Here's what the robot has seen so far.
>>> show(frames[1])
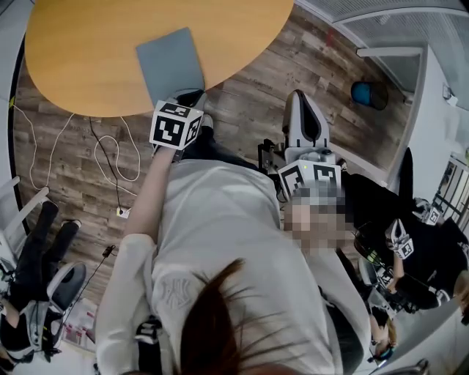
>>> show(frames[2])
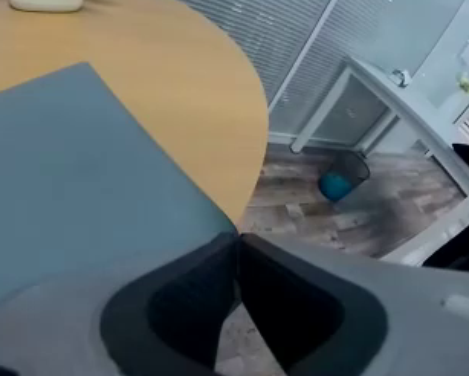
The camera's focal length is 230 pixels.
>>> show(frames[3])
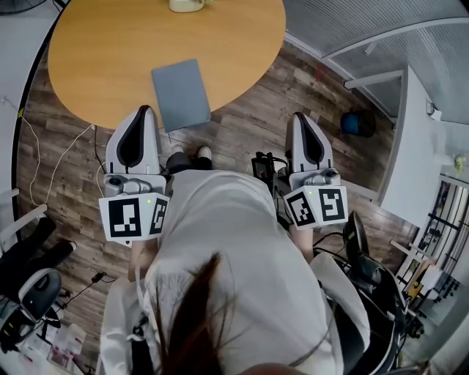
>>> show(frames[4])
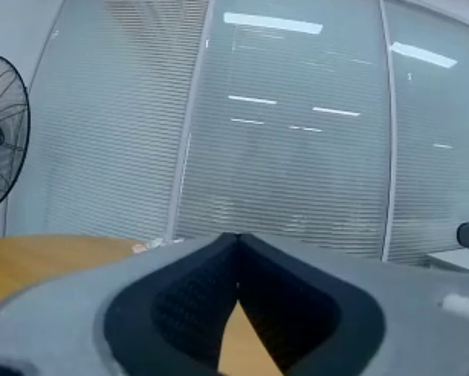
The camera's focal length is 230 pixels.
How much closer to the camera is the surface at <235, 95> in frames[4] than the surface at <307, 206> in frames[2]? 0.24 metres
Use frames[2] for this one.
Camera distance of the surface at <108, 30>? About 0.26 metres
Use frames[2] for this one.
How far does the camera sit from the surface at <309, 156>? About 1.63 metres
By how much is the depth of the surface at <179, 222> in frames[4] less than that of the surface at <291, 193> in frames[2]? 0.22 metres
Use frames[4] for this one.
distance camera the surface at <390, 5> About 1.05 metres
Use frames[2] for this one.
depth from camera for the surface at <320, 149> About 1.75 metres
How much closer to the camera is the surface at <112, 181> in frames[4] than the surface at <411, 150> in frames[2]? 1.35 metres
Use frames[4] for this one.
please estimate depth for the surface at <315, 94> About 1.09 metres
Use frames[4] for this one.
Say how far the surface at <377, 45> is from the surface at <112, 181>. About 1.70 metres
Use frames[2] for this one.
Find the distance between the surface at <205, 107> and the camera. About 0.24 metres
